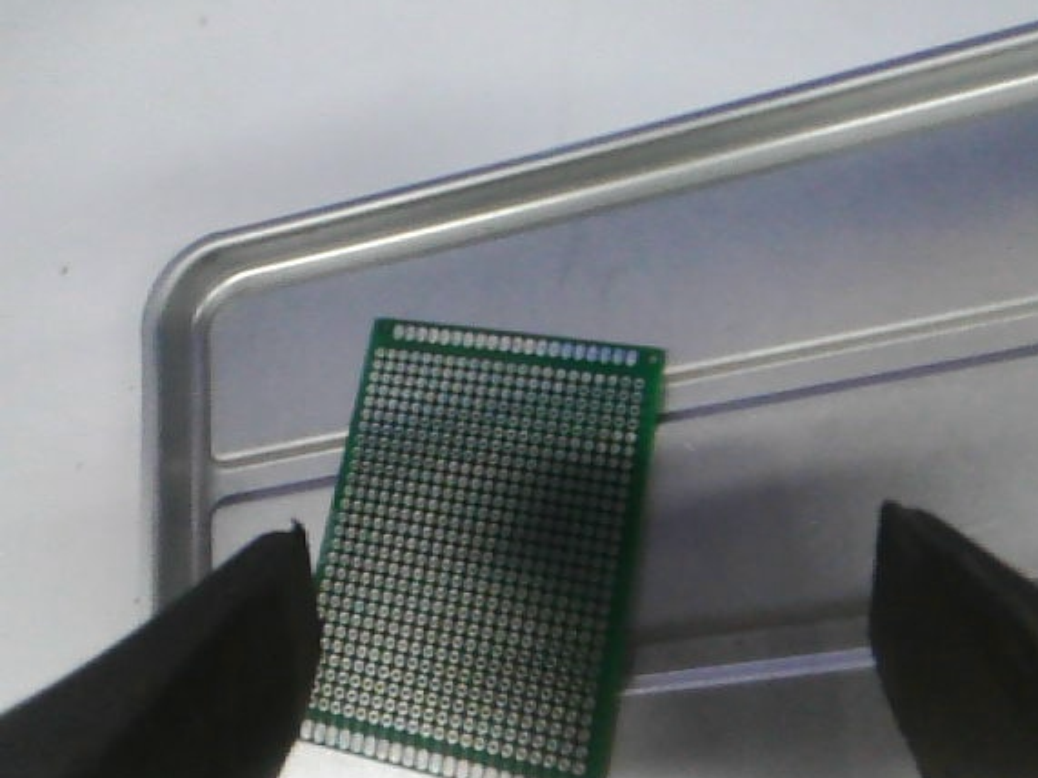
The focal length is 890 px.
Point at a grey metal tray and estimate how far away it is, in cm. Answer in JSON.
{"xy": [895, 264], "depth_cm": 16.6}
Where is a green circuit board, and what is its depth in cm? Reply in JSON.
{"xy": [479, 558], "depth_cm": 16.6}
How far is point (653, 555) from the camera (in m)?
0.16
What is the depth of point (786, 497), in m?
0.16
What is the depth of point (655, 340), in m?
0.17
